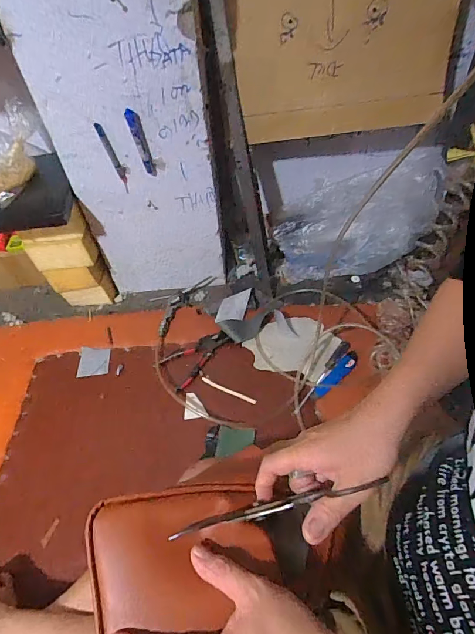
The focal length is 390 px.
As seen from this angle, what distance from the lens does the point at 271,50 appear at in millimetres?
779

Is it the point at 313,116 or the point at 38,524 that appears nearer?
the point at 38,524

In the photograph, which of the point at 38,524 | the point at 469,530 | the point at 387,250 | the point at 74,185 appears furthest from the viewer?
the point at 387,250

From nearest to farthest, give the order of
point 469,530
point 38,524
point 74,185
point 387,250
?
point 469,530 → point 38,524 → point 74,185 → point 387,250

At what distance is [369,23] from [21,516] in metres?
1.194

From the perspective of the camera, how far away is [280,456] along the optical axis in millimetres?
377

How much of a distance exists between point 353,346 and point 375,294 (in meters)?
0.190

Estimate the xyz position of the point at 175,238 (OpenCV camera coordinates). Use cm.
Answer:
(-15.9, -20.0, 97.8)

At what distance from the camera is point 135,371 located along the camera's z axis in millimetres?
968

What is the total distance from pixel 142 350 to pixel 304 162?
2.195 ft

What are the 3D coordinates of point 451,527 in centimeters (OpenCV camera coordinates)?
(19.7, 19.3, 35.4)

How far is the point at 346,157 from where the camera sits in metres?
1.037

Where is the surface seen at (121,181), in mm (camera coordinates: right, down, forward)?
(-255, -299, 849)

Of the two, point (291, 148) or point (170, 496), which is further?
point (291, 148)

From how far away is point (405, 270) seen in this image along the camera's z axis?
1.097 meters

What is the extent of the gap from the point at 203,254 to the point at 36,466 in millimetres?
629

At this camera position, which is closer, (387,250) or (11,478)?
(11,478)

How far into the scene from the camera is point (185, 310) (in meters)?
1.048

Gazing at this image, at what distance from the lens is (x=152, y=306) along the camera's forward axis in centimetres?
108.1

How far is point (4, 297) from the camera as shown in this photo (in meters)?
1.133

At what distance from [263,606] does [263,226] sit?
984 millimetres

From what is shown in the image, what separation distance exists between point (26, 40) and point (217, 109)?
0.352 metres

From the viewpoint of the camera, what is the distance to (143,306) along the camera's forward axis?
1.080m
